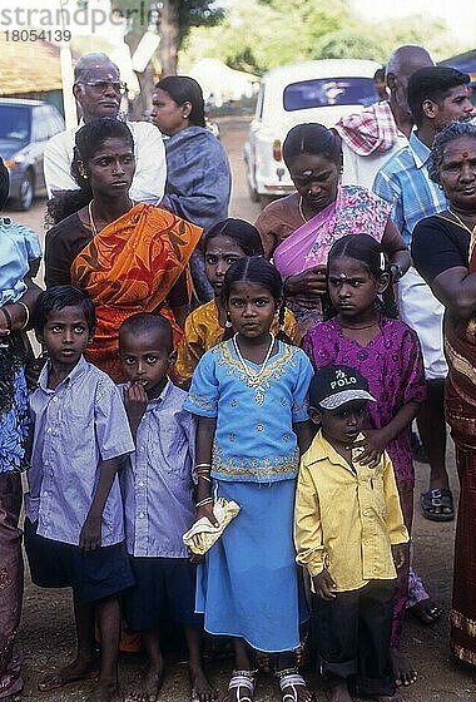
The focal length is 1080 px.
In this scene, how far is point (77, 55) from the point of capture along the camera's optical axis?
26606 mm

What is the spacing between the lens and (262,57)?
43423 mm

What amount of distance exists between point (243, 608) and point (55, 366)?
98 centimetres

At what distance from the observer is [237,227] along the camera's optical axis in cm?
368

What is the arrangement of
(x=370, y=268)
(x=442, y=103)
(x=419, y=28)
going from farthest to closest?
1. (x=419, y=28)
2. (x=442, y=103)
3. (x=370, y=268)

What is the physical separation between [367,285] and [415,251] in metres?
0.20

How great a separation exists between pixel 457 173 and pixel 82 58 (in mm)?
2428

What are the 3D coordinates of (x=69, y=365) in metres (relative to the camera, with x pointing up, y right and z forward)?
(-0.05, -0.55, 3.49)

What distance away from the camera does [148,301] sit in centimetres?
378

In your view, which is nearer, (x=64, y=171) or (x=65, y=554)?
(x=65, y=554)

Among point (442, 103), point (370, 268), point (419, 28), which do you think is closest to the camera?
point (370, 268)

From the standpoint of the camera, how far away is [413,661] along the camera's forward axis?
3.72 meters

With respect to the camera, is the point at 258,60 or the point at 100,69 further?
the point at 258,60

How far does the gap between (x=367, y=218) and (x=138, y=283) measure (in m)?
0.84

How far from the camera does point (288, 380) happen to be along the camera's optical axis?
3391mm

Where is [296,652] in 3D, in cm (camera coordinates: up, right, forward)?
(-99, 19, 352)

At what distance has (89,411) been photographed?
136 inches

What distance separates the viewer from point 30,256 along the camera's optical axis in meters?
3.51

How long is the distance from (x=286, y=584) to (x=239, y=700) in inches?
15.3

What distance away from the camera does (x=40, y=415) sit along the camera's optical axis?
11.4 feet

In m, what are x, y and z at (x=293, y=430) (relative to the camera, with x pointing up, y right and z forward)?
(-0.25, 0.18, 3.44)

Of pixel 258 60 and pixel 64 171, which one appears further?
pixel 258 60

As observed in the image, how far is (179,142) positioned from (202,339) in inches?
59.4
